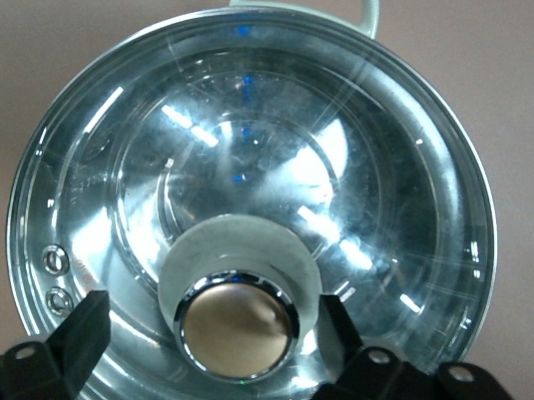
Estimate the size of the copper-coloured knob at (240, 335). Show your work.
Actual size ≈ 4.0 cm
Opposite edges: (198, 294), (272, 367)
Size in the image = √((272 - 198)² + (367 - 294)²) = 104 px
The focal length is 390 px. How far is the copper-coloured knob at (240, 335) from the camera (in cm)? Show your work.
Depth = focal length · actual size / size in the image = 390 · 4.0 / 104 = 15.0 cm
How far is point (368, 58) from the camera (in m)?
0.175
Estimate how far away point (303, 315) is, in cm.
15.6
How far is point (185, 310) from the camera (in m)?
0.140
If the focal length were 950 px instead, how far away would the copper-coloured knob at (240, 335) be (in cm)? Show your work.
Depth = focal length · actual size / size in the image = 950 · 4.0 / 104 = 36.5 cm
